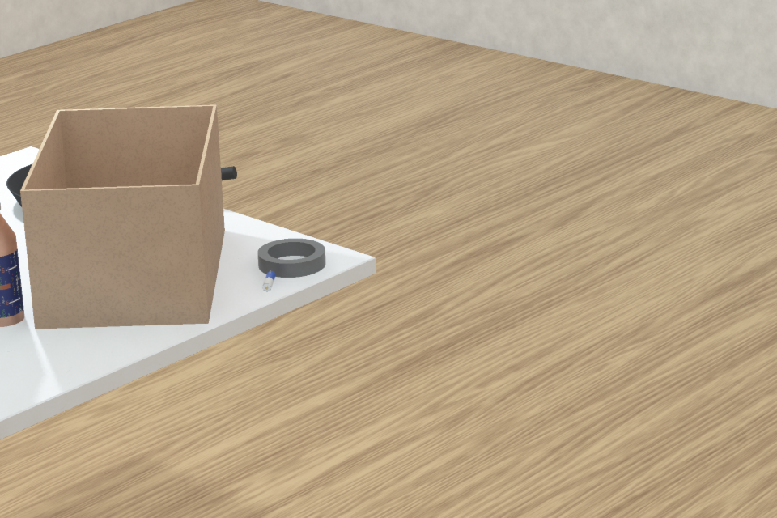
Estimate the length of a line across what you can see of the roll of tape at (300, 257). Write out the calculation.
Physical size ≈ 10.5 cm
Endpoints: (258, 257), (324, 257)
Size in pixels = 324 − 258 = 66 px
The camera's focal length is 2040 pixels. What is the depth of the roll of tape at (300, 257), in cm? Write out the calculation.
Depth = focal length × physical size / size in pixels = 2040 × 10.5 / 66 = 324.5 cm
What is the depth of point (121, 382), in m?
2.922
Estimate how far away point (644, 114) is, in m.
6.430
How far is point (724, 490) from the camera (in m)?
4.167
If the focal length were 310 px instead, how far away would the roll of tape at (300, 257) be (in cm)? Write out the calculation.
Depth = focal length × physical size / size in pixels = 310 × 10.5 / 66 = 49.3 cm
